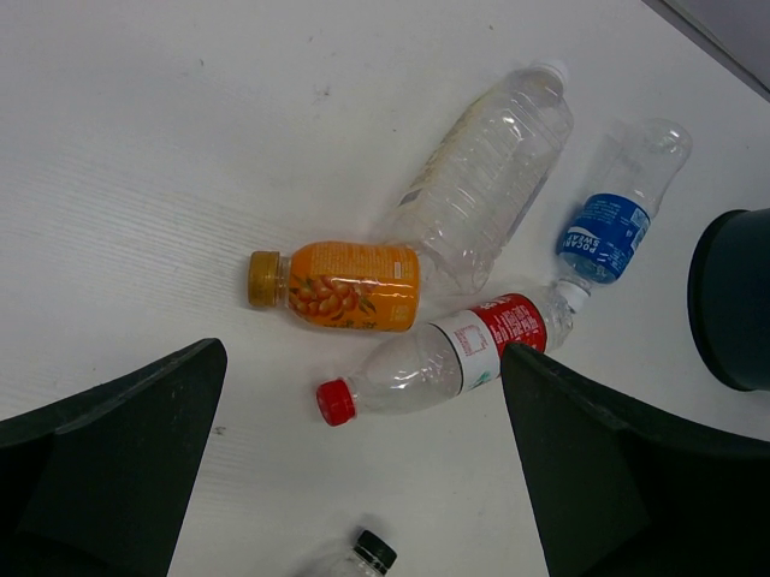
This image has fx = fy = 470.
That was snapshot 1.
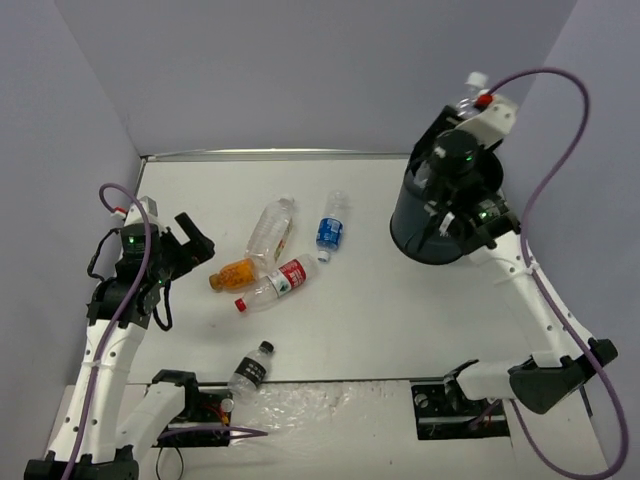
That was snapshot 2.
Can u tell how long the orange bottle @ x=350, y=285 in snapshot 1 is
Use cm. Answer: ~11.5 cm.
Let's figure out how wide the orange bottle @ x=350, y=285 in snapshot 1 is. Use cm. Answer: ~5.9 cm.
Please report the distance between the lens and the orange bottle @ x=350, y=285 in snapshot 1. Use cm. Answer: ~31.3 cm.
